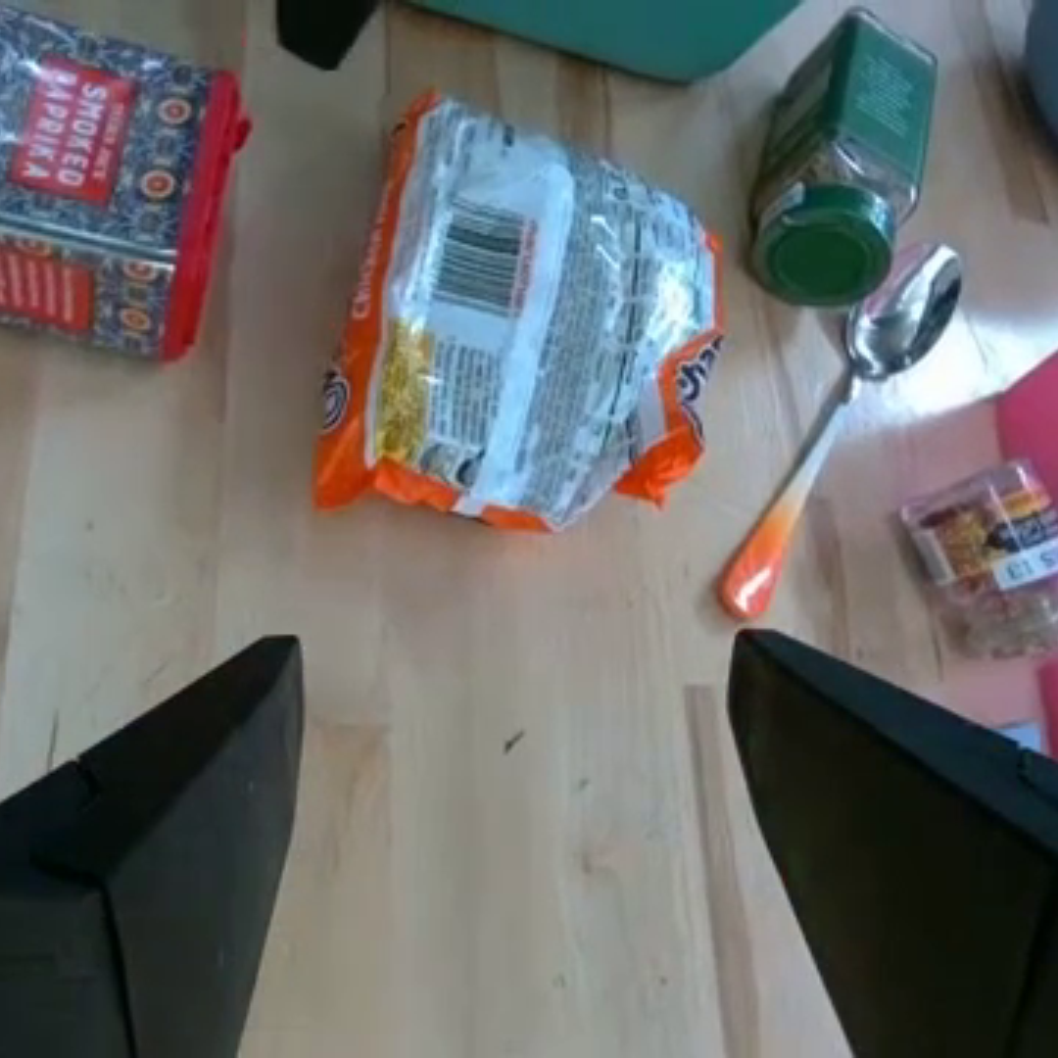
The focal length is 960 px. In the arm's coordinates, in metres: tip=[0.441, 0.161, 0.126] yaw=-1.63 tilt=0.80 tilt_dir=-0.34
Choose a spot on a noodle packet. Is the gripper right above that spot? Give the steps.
Noodle packet: pixel (518, 307)
Going straight down, the gripper lands at: (334, 809)
Gap right in the picture ~ 0.036 m
Gap up in the picture ~ 0.125 m
Picture right, in the arm's axes = (cos(yaw), sin(yaw)) = (cos(-1.63), sin(-1.63)) = (-0.059, -0.998)
Picture up, in the arm's axes = (-sin(yaw), cos(yaw)) = (0.998, -0.059)
Move = gap right * picture right + gap up * picture up = 0.036 * (-0.059, -0.998) + 0.125 * (0.998, -0.059) = (0.123, -0.043) m
Goal = tip + move = (0.441, 0.161) + (0.123, -0.043) = (0.564, 0.118) m
Distance to move = sqrt(0.123**2 + (-0.043)**2) = 0.130 m
Lined up (within 0.02 m)? 0.130 >= 0.02, so no
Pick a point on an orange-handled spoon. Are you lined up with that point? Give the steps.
Orange-handled spoon: pixel (768, 551)
Going straight down, the gripper lands at: (334, 809)
Gap right in the picture ~ 0.131 m
Gap up in the picture ~ 0.082 m
Picture right, in the arm's axes = (cos(yaw), sin(yaw)) = (cos(-1.63), sin(-1.63)) = (-0.059, -0.998)
Picture up, in the arm's axes = (-sin(yaw), cos(yaw)) = (0.998, -0.059)
Move = gap right * picture right + gap up * picture up = 0.131 * (-0.059, -0.998) + 0.082 * (0.998, -0.059) = (0.074, -0.136) m
Goal = tip + move = (0.441, 0.161) + (0.074, -0.136) = (0.515, 0.025) m
Distance to move = sqrt(0.074**2 + (-0.136)**2) = 0.155 m
Lined up (within 0.02 m)? 0.155 >= 0.02, so no
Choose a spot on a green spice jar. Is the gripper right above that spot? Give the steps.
Green spice jar: pixel (841, 160)
Going straight down, the gripper lands at: (334, 809)
Gap right in the picture ~ 0.151 m
Gap up in the picture ~ 0.207 m
Picture right, in the arm's axes = (cos(yaw), sin(yaw)) = (cos(-1.63), sin(-1.63)) = (-0.059, -0.998)
Picture up, in the arm's axes = (-sin(yaw), cos(yaw)) = (0.998, -0.059)
Move = gap right * picture right + gap up * picture up = 0.151 * (-0.059, -0.998) + 0.207 * (0.998, -0.059) = (0.198, -0.163) m
Goal = tip + move = (0.441, 0.161) + (0.198, -0.163) = (0.639, -0.002) m
Distance to move = sqrt(0.198**2 + (-0.163)**2) = 0.256 m
Lined up (within 0.02 m)? 0.256 >= 0.02, so no
